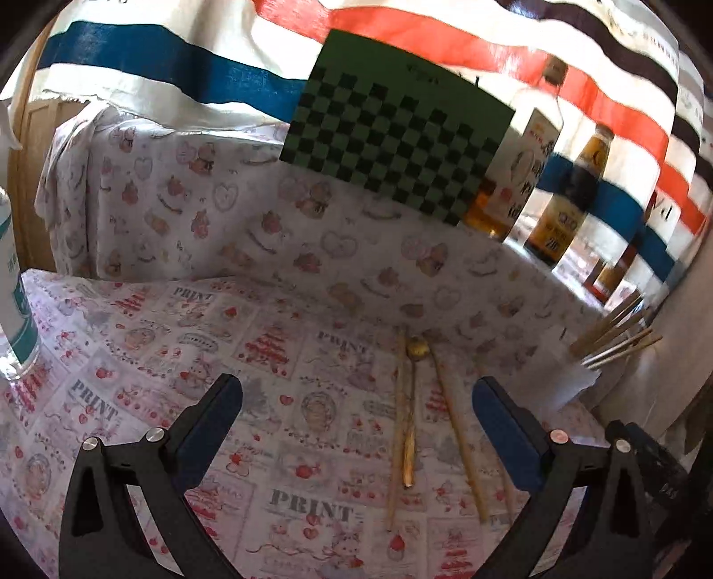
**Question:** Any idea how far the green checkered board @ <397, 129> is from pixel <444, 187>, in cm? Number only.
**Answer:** 6.5

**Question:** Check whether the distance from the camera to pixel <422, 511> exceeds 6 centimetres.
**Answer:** Yes.

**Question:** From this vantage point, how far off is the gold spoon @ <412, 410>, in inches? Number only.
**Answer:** 9.2

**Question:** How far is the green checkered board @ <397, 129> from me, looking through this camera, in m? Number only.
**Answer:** 0.193

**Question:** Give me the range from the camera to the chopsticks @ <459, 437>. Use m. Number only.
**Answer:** 0.222

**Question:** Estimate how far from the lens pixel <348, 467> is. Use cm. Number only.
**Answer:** 16.8

